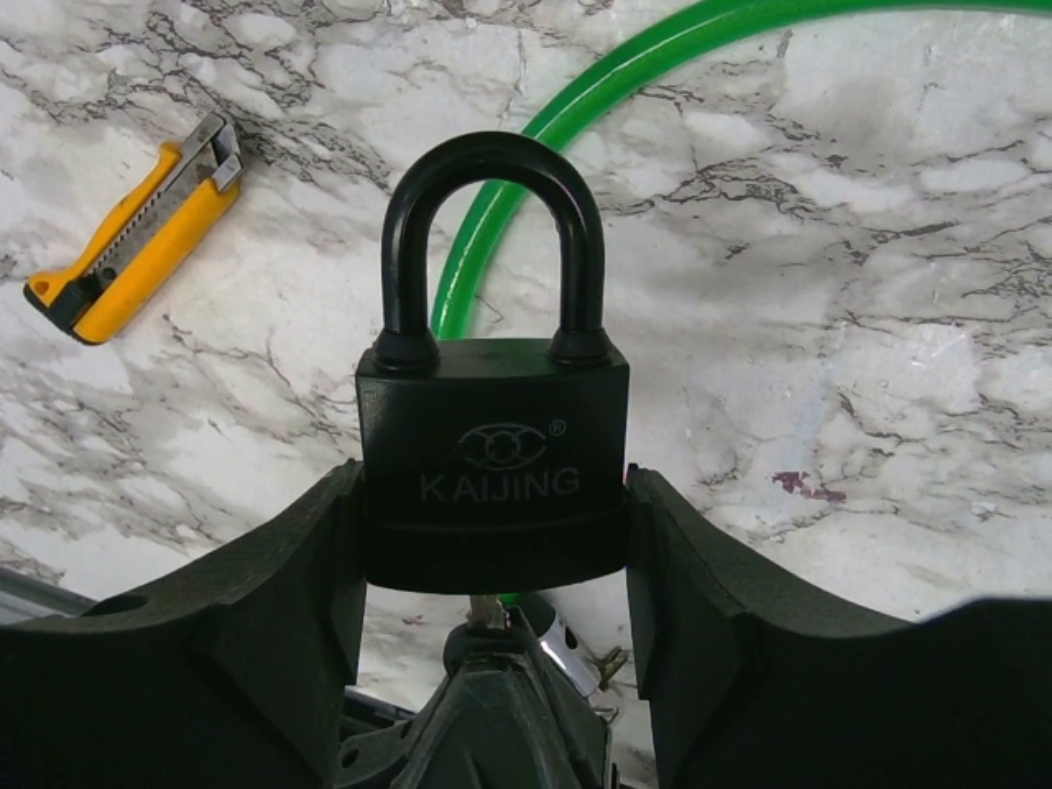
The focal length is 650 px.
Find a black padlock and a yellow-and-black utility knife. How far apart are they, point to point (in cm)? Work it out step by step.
Black padlock: at (495, 436), depth ~ 12.1 cm
Yellow-and-black utility knife: at (161, 221), depth ~ 24.3 cm
Gap in the image plane ~ 15.4 cm
Depth gap = 24.3 - 12.1 = 12.2 cm
Total distance = sqrt(gap in the image plane**2 + depth gap**2) = sqrt(15.4**2 + 12.2**2) = 19.6 cm
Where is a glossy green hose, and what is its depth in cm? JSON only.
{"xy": [707, 25], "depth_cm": 16.7}
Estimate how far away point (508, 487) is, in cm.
12.4
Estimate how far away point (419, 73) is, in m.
0.203
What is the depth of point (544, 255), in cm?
21.9
